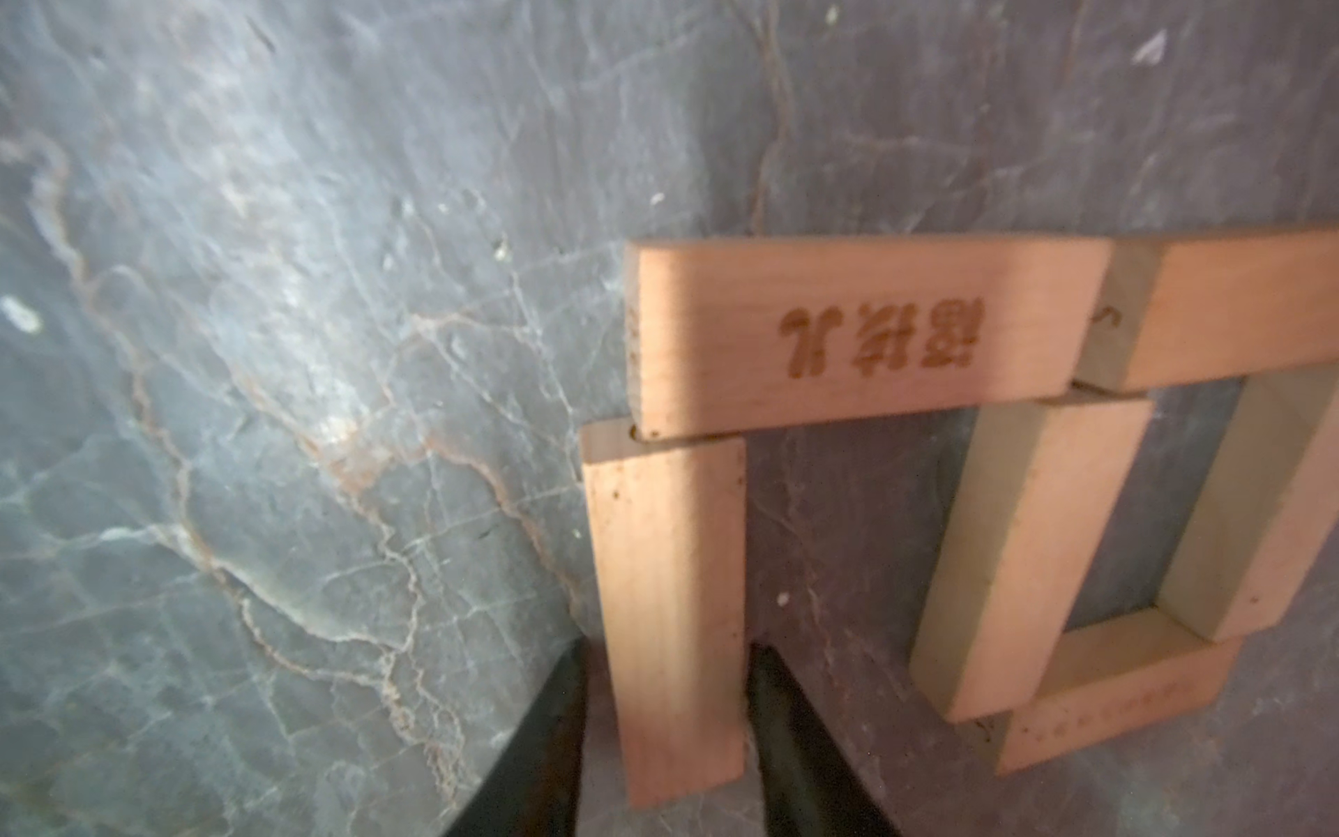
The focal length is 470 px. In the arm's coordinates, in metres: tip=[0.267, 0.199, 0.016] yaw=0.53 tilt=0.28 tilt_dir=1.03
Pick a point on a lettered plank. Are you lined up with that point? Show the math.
Lettered plank: at (855, 340)
Going straight down, the gripper lands at: (665, 677)
Error right in the image ≈ 0.026 m
Error up in the image ≈ 0.066 m
Image right, in the arm's axes = (cos(yaw), sin(yaw)) = (cos(0.53), sin(0.53)) = (0.863, 0.506)
Image up, in the arm's axes = (-sin(yaw), cos(yaw)) = (-0.506, 0.863)
Move = error right × image right + error up × image up = 0.026 × (0.863, 0.506) + 0.066 × (-0.506, 0.863) = (-0.011, 0.070) m
Goal = tip + move = (0.267, 0.199) + (-0.011, 0.070) = (0.256, 0.269) m
Length of the move = √((-0.011)² + 0.070²) = 0.071 m
Lined up (within 0.02 m)? 0.071 ≥ 0.02, so no
